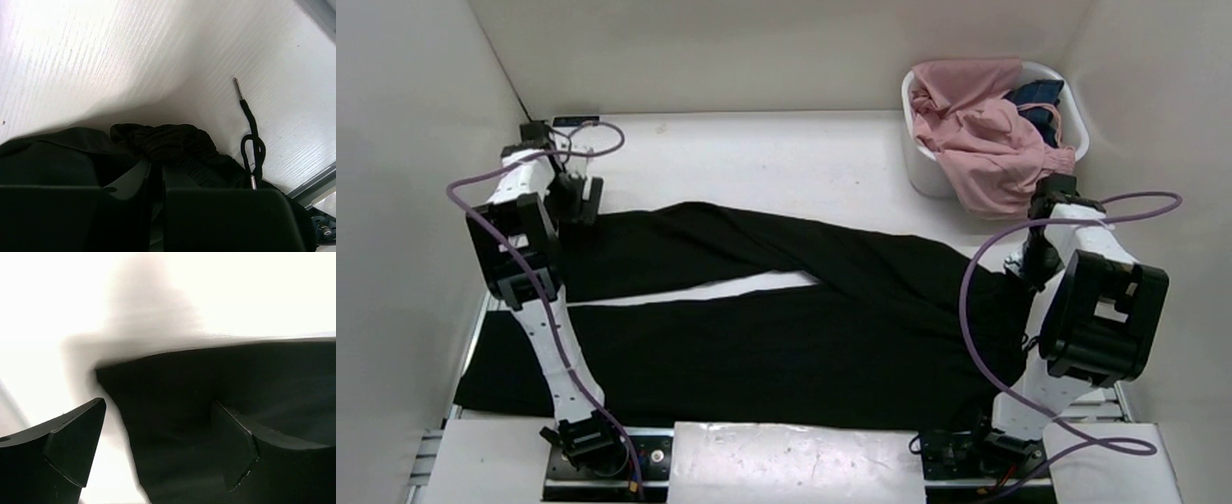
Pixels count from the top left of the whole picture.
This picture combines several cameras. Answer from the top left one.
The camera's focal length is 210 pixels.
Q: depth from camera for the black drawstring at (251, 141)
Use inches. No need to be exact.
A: From the viewpoint of this photo, the black drawstring at (251, 141) is 8in away.
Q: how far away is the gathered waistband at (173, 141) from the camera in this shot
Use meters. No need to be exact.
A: The distance from the camera to the gathered waistband at (173, 141) is 0.14m.
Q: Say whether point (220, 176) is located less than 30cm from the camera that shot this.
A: Yep
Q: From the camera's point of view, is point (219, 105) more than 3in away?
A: Yep
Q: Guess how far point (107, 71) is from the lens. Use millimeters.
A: The range from the camera to point (107, 71) is 148mm.
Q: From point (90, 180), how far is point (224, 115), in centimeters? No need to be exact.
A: The distance of point (90, 180) from point (224, 115) is about 12cm.
